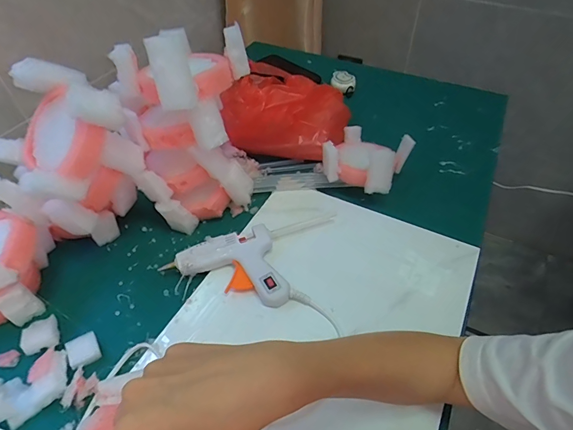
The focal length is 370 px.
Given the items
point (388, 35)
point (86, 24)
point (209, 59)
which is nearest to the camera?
point (209, 59)

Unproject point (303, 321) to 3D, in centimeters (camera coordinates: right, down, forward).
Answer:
(2.0, 12.3, 41.8)

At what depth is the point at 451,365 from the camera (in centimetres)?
29.6

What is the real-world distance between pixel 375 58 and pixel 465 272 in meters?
1.001

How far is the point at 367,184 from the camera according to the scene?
51.5 cm

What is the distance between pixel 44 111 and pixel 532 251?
1.562m

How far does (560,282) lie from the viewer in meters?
1.264

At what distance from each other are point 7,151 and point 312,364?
0.404m

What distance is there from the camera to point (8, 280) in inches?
15.21

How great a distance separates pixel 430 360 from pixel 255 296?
21.2cm

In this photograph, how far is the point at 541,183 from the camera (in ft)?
4.117

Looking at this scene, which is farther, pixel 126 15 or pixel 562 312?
pixel 562 312

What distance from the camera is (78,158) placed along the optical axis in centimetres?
38.7

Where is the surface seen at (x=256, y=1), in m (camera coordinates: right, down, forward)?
(-0.075, -0.550, 0.983)

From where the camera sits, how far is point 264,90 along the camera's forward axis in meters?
0.523

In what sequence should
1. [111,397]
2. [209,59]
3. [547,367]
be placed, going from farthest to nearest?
[209,59]
[111,397]
[547,367]

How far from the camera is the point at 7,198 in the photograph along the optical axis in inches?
15.77

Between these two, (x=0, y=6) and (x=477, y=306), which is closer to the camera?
(x=0, y=6)

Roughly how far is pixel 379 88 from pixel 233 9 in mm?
447

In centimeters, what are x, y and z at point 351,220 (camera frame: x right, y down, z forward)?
(9.0, 0.8, 50.0)

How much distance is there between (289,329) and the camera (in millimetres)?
416

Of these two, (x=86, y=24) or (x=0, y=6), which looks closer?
(x=0, y=6)

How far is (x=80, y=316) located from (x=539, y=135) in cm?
122.6
